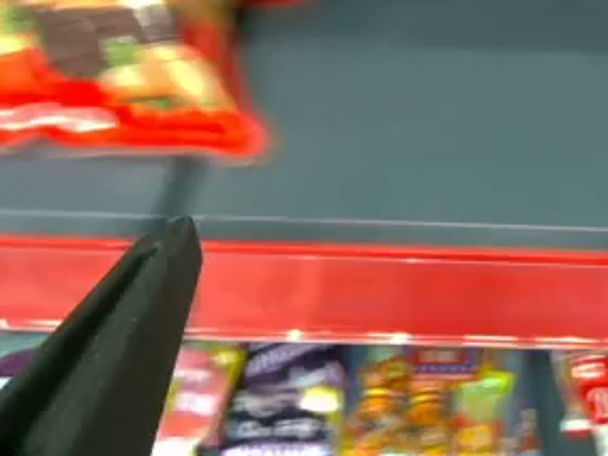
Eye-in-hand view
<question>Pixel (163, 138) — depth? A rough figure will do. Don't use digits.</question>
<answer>thirty centimetres</answer>
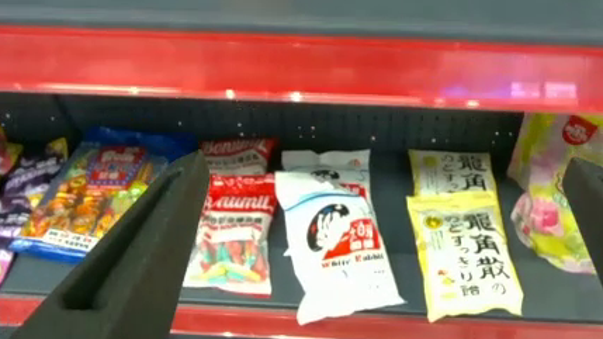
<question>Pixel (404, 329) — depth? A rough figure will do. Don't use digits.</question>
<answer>fifty-two centimetres</answer>
